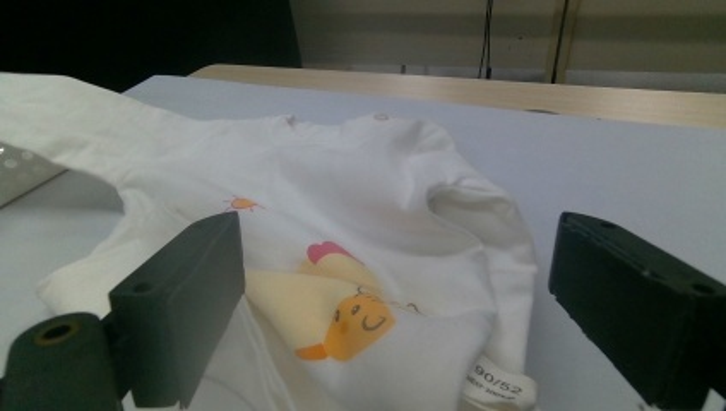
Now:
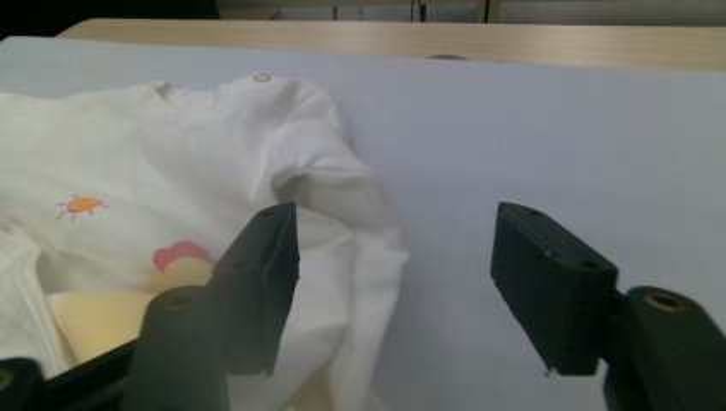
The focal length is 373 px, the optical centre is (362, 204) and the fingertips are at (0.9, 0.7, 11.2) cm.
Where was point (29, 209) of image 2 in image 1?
[198, 203]
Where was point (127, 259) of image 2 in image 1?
[282, 250]
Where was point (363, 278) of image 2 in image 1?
[497, 283]
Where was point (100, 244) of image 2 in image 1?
[258, 236]
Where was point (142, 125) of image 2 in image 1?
[279, 148]
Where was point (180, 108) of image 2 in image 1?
[309, 137]
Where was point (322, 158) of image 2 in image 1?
[466, 179]
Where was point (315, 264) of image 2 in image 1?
[459, 267]
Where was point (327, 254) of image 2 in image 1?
[467, 259]
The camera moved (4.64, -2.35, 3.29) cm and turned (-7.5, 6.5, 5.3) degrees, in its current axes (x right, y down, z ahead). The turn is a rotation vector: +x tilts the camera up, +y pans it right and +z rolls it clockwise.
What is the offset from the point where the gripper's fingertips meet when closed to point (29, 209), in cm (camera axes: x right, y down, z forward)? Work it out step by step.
Same point in image 1: (198, 203)
Lens distortion: small
With the camera's turn undone = (198, 203) rotated by (7.5, -6.5, -5.3) degrees = (142, 171)
Shift in x = 142 − 29 = 113 px
Pixels from centre = 142 − 362 = -220 px
Depth = (focal length × move right − pixels from centre × move ahead) ÷ shift = (373 × 4.64 − (-220) × 3.29) ÷ 113 = (1730.72 − (-723.8)) ÷ 113 = 2454.52 ÷ 113 = 21.7 cm
Right of the camera = (x − centre x) × depth ÷ focal length = (29 − 362) × 21.7 ÷ 373 = -19.4 cm
Down from the camera = (y − centre y) × depth ÷ focal length = (209 − 204) × 21.7 ÷ 373 = 0.3 cm
From the fingertips = (right, down, depth) − fingertips = (-19.4, 0.3, 21.7) − (0.9, 0.7, 11.2) = (-20.3, -0.4, 10.5) cm
Is that point where the fingertips would close? no
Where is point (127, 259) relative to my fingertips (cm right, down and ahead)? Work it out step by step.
Same point in image 1: (282, 250)
Lens distortion: small
With the camera's turn undone = (282, 250) rotated by (7.5, -6.5, -5.3) degrees = (240, 211)
Shift in x = 240 − 127 = 113 px
Pixels from centre = 240 − 362 = -122 px
Depth = (focal length × move right − pixels from centre × move ahead) ÷ shift = (373 × 4.64 − (-122) × 3.29) ÷ 113 = (1730.72 − (-401.38)) ÷ 113 = 2132.1 ÷ 113 = 18.9 cm
Right of the camera = (x − centre x) × depth ÷ focal length = (127 − 362) × 18.9 ÷ 373 = -11.9 cm
Down from the camera = (y − centre y) × depth ÷ focal length = (259 − 204) × 18.9 ÷ 373 = 2.8 cm
From the fingertips = (right, down, depth) − fingertips = (-11.9, 2.8, 18.9) − (0.9, 0.7, 11.2) = (-12.8, 2.1, 7.7) cm
Is that point where the fingertips would close? no
